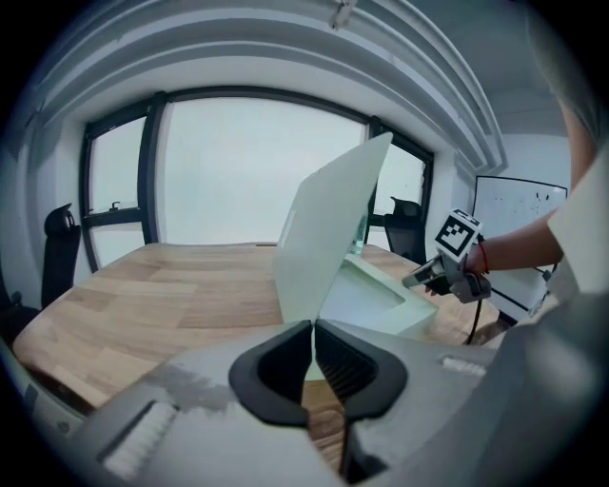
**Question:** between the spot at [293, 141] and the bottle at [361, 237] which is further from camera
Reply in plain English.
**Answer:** Probably the spot at [293, 141].

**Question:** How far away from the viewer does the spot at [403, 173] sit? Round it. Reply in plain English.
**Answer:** 116 centimetres.

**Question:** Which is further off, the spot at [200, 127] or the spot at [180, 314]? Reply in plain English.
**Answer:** The spot at [200, 127], by depth.

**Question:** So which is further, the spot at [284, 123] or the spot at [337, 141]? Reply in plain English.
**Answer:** I'd go with the spot at [337, 141].

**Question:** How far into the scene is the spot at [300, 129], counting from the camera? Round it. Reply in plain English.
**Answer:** 86 centimetres from the camera.

